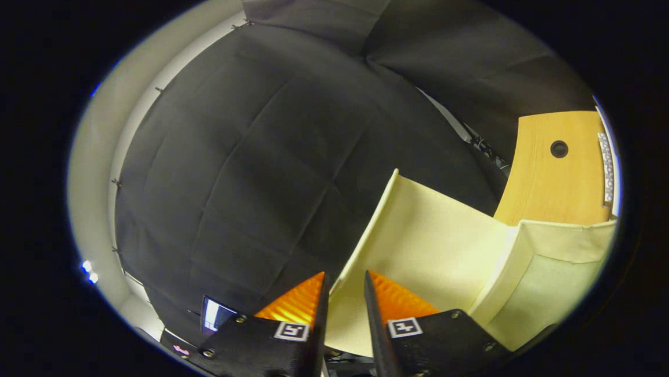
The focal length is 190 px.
Question: From where this photo was taken, how far away is the spot at <342, 70>? Answer in millimetres. Roughly is fine.
Answer: 613

Question: Depth to the spot at <456, 75>, please. Answer in millimetres. Roughly is fine.
Answer: 424

Question: depth from camera for the spot at <410, 105>
Answer in millimetres. Roughly is fine.
Answer: 646

Question: Tell me the depth offset from the spot at <475, 90> to the spot at <446, 175>. Answer in millimetres. Roughly is fine.
Answer: 263

Question: Kindly provide the distance between the spot at <410, 105> and the spot at <475, 90>. Answer in millimetres. Roughly is fine.
Answer: 281

